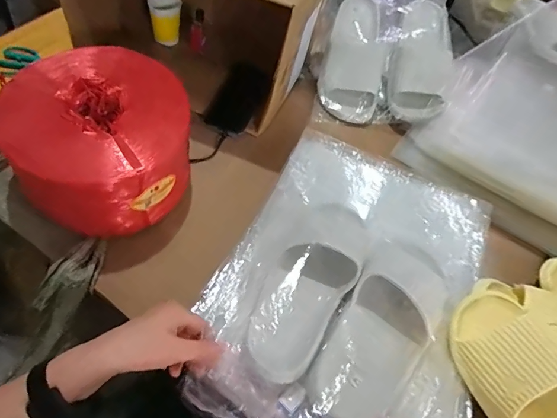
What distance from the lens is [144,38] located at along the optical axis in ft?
2.740

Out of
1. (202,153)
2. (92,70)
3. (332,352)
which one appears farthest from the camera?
(202,153)

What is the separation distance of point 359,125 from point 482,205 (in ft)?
0.848

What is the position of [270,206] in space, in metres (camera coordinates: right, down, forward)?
(-0.014, -0.004, 0.583)

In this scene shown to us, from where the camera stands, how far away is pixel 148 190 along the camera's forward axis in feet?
1.609

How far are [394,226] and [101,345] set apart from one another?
44.9 cm

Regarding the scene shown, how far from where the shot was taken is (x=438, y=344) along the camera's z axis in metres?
0.510

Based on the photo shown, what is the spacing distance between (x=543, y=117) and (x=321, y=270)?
56.4cm

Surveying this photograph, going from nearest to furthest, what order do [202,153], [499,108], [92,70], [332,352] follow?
1. [332,352]
2. [92,70]
3. [202,153]
4. [499,108]

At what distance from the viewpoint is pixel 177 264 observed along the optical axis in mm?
527

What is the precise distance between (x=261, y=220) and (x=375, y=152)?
27.8 centimetres

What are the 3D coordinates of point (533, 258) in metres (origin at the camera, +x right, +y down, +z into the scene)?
(0.387, 0.077, 0.645)

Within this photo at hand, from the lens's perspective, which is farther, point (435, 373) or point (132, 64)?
point (132, 64)

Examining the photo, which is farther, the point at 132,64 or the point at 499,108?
the point at 499,108

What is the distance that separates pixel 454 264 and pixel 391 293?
16.0 cm

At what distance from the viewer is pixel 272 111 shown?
0.687m

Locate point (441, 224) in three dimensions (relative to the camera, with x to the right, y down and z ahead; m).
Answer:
(0.249, 0.024, 0.633)

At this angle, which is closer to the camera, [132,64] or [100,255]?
[100,255]

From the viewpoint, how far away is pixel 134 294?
1.650 feet

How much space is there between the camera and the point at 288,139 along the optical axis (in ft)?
2.493

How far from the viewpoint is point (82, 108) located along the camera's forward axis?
0.552 meters

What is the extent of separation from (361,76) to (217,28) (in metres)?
0.315

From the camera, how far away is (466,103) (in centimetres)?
78.9
